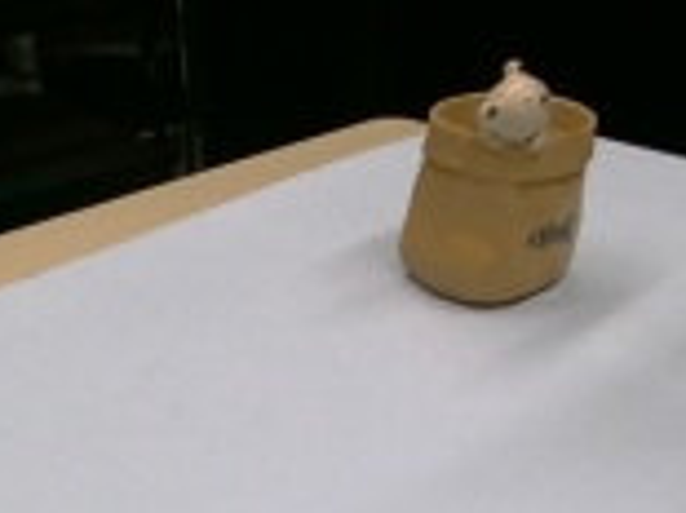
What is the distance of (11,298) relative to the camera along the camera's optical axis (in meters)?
0.44

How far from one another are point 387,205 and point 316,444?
23.6cm

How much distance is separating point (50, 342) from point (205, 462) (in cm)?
11.4

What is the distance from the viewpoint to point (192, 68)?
1.48 metres

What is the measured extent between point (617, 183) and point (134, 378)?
345mm

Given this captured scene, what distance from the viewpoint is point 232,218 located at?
536 millimetres

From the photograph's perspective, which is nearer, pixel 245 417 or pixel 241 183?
pixel 245 417

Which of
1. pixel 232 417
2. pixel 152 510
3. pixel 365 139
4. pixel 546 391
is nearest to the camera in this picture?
pixel 152 510

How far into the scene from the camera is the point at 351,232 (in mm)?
527

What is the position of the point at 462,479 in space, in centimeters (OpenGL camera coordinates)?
(4.1, -7.7, -33.0)

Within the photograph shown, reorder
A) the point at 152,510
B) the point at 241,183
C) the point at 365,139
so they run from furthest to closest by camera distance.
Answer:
the point at 365,139
the point at 241,183
the point at 152,510

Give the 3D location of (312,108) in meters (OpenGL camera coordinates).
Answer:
(-0.058, 0.253, -1.697)

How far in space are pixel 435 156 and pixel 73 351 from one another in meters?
0.18

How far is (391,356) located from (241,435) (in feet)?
0.28

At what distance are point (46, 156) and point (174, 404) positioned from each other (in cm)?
100.5

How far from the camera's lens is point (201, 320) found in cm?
42.8

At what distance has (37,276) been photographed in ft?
1.52

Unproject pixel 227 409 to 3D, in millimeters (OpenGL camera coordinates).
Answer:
(-45, -59, -364)

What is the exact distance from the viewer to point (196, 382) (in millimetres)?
381

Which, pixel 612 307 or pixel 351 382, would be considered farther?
pixel 612 307

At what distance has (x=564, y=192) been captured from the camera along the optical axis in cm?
44.0

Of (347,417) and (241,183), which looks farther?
(241,183)

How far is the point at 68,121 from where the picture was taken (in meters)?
1.42
